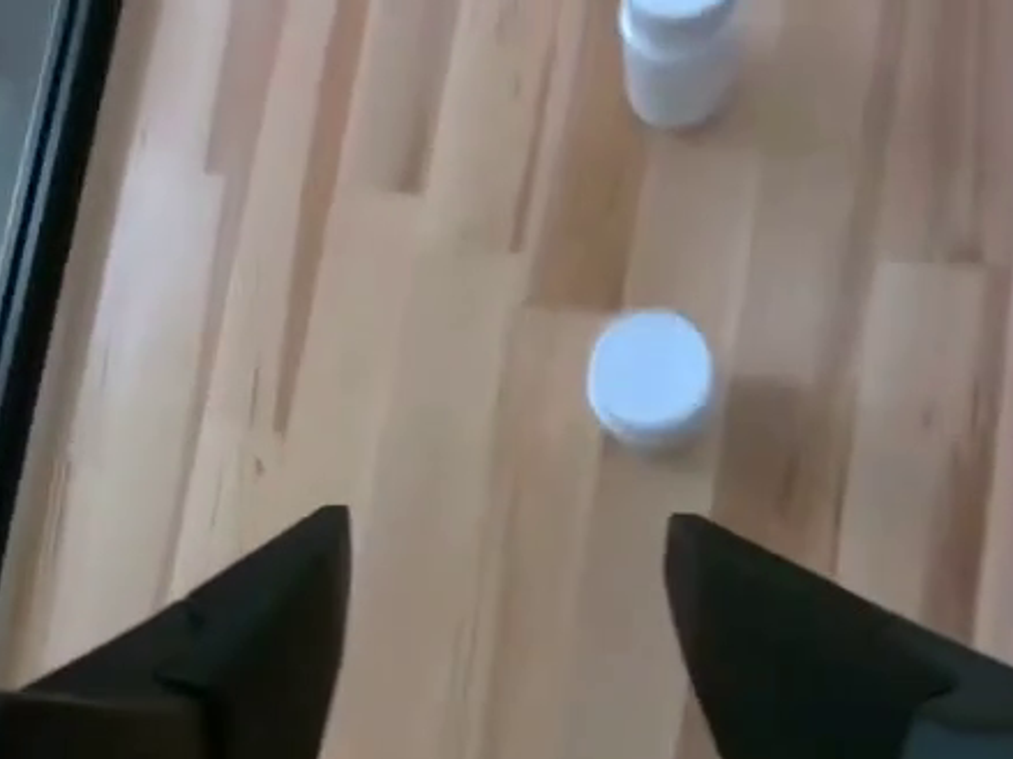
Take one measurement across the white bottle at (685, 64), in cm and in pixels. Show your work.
Physical size ≈ 4.0 cm
Edge pixels: (626, 64), (737, 64)
Apparent size = 737 - 626 = 111 px
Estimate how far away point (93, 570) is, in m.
0.348
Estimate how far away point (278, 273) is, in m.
0.339
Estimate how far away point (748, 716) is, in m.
0.083
